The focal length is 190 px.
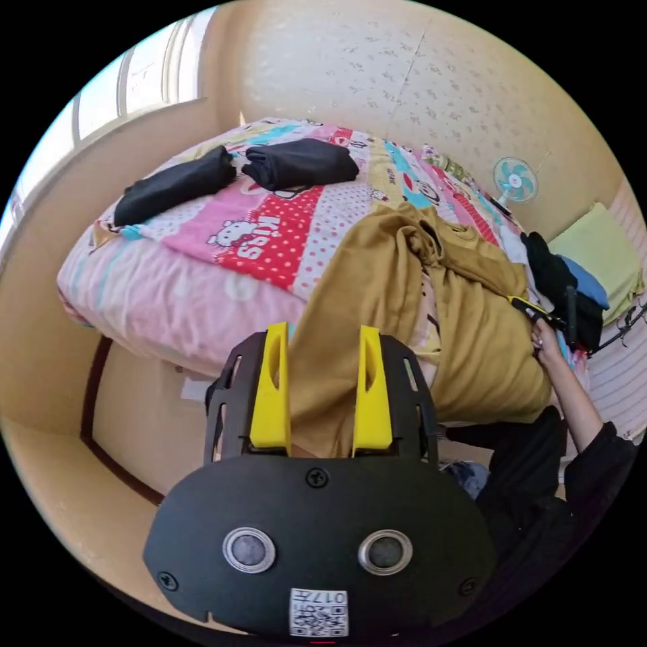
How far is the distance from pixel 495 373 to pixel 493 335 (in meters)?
0.068

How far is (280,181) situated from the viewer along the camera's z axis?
0.339 meters

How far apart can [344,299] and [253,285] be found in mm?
114

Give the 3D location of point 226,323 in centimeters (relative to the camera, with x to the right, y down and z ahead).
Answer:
(-12.1, -0.8, 21.2)

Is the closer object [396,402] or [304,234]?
[396,402]

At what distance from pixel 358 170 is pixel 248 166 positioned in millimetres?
304

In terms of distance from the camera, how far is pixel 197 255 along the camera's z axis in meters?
0.222

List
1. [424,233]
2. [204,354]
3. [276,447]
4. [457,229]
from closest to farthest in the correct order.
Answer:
[276,447]
[204,354]
[424,233]
[457,229]

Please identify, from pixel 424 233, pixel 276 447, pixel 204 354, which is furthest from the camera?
pixel 424 233

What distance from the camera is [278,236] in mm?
273

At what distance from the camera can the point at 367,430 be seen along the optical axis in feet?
0.215

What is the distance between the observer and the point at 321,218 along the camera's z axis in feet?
1.029

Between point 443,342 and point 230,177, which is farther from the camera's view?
point 230,177

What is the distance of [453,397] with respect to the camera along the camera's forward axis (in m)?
0.234

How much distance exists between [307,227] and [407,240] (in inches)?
6.75

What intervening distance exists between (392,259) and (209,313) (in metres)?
0.263

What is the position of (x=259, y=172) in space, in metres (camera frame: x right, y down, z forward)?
(-0.167, -0.390, 0.359)

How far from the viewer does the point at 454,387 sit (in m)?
0.233

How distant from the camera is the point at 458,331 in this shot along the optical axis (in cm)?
25.0

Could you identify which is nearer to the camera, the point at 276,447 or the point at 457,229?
the point at 276,447

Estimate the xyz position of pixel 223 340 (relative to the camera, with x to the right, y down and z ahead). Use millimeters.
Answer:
(-126, 12, 212)

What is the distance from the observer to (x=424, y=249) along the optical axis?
29.6 centimetres

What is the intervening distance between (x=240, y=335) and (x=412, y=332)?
0.219 meters
